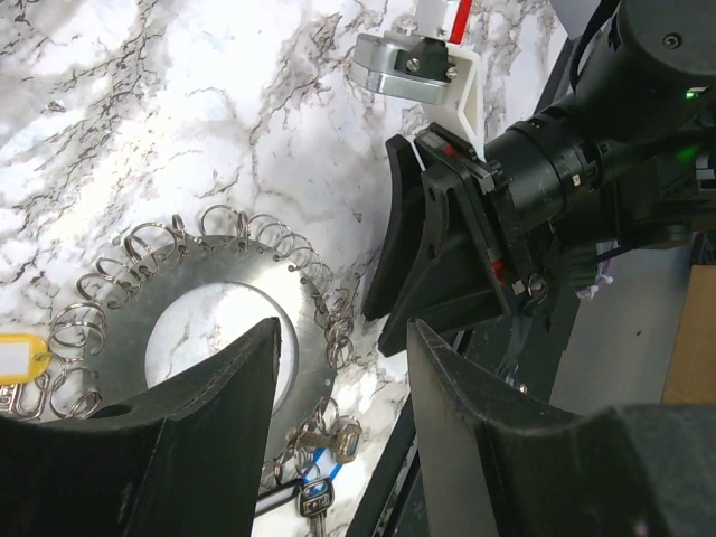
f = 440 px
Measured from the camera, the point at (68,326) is 8.1 in away.
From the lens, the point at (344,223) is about 12.0 in away.
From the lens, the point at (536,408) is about 2.9 in away.
